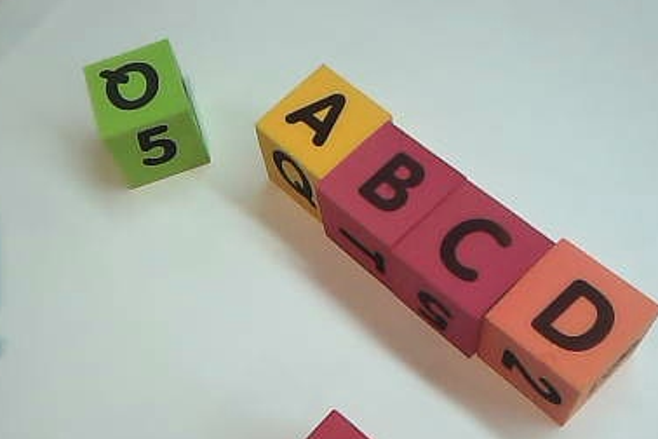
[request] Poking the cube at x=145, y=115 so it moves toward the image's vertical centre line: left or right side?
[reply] Left
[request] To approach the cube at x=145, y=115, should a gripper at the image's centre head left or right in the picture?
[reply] Left
